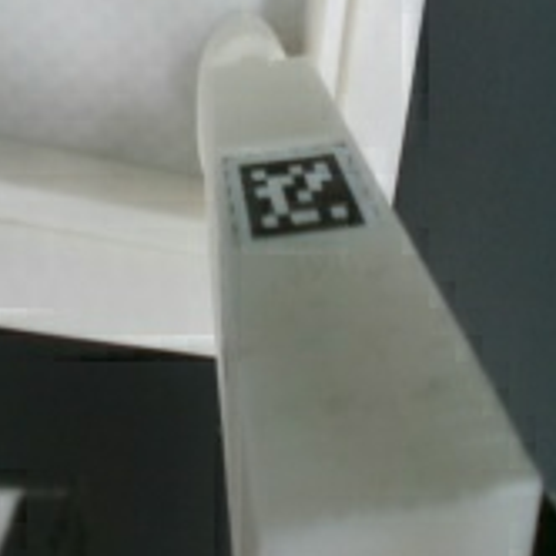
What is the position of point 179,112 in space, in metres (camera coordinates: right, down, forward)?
(-0.034, -0.033, 0.182)

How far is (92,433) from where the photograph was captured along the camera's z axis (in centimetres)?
20.8

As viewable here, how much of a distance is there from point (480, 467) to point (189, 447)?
0.17 metres

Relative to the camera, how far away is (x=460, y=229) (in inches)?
8.42

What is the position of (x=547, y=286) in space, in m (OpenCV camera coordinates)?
(0.111, 0.002, 0.227)

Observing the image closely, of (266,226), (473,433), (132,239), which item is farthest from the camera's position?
(132,239)

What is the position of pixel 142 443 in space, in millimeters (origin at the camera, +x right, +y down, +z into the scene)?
(-55, 38, 213)

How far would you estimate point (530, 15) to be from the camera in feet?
0.65

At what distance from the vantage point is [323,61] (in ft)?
0.54

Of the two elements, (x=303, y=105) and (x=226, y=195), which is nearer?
(x=226, y=195)

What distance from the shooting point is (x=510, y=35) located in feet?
0.65

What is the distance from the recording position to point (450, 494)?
0.206 ft

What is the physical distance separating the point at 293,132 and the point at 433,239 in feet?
0.38

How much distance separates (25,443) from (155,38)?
4.12 inches

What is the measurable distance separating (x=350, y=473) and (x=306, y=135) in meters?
0.06

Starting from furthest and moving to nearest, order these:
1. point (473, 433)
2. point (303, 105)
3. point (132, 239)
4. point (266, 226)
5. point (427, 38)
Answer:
point (427, 38), point (132, 239), point (303, 105), point (266, 226), point (473, 433)

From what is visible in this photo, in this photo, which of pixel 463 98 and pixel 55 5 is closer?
pixel 55 5

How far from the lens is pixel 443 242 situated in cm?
21.4

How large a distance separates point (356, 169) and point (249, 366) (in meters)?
0.04

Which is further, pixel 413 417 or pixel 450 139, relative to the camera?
pixel 450 139

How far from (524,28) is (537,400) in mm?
94

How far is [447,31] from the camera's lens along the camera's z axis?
194mm

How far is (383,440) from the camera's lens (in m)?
0.07
